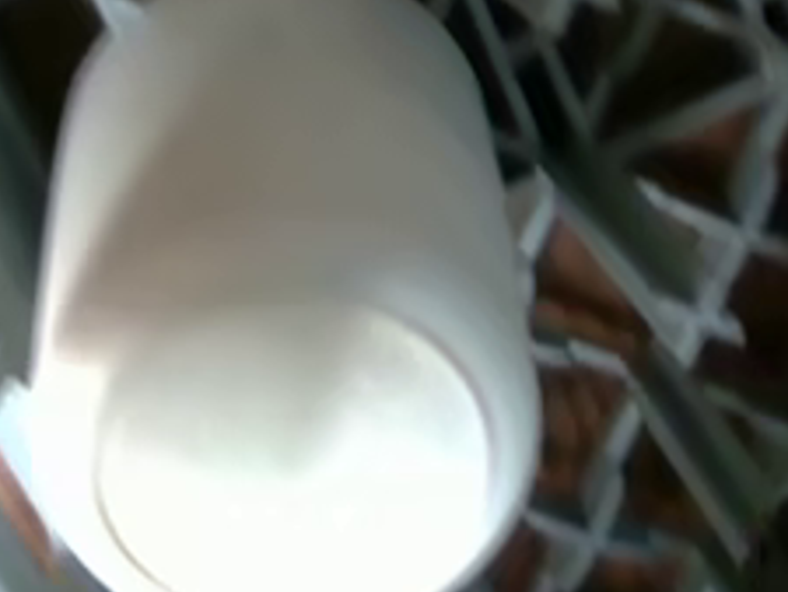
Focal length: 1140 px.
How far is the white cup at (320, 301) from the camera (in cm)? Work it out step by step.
Physical size ≈ 5.5 cm
Edge pixels: (43, 301), (520, 301)
Size in the image = 520 - 43 = 477 px
Distance from the camera = focal length · physical size / size in the image = 1140 · 5.5 / 477 = 13.1 cm
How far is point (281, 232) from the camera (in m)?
0.122
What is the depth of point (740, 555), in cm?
20.0
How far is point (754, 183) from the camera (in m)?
0.230
